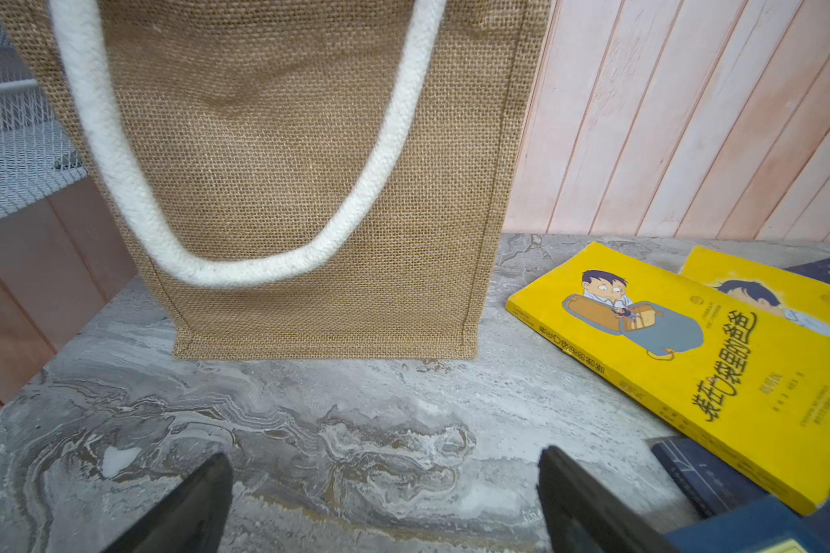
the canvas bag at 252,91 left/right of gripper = left
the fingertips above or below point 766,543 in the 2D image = above
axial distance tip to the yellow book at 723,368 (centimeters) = 12
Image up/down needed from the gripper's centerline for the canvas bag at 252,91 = up
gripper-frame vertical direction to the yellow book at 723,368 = down
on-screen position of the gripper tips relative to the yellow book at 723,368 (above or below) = below
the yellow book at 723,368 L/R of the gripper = right
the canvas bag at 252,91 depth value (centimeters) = 15
